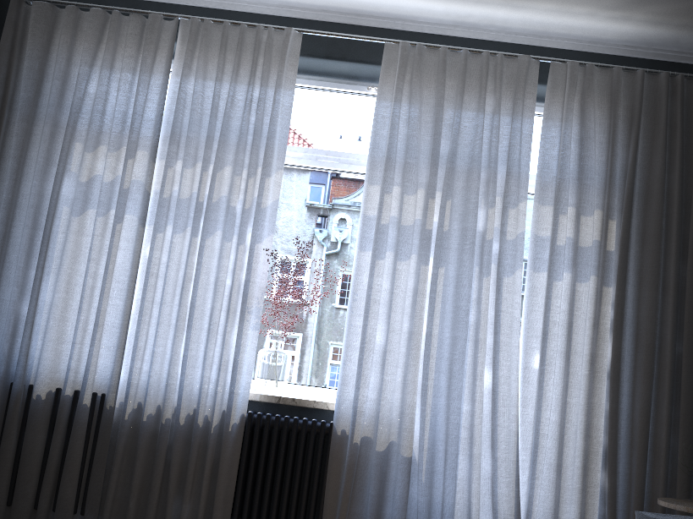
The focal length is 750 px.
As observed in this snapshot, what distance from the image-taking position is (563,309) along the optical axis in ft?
12.4

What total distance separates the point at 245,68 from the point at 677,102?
7.52 feet

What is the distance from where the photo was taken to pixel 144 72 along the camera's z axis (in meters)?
4.06

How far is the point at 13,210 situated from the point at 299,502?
212 cm

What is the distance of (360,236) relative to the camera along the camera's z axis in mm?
3877

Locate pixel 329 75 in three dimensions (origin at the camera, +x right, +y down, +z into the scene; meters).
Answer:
(-0.10, -1.08, 4.46)

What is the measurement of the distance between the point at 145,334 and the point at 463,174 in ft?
5.96

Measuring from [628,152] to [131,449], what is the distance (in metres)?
2.96

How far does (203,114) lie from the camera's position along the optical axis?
4031 millimetres

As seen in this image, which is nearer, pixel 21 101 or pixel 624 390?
pixel 624 390

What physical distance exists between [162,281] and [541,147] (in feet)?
6.85

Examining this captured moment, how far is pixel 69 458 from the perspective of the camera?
12.0 ft

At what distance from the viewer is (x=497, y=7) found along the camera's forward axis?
4004 mm

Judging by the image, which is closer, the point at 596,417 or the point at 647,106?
the point at 596,417

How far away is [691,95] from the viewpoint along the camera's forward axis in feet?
13.0

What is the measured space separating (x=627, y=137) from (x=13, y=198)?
10.6 ft

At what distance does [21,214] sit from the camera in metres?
3.99

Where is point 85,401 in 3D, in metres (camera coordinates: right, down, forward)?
(-1.29, 0.70, 3.73)

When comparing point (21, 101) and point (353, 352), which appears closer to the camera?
point (353, 352)

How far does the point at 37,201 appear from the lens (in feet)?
13.0

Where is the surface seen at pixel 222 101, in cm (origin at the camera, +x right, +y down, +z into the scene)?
(-65, -83, 404)
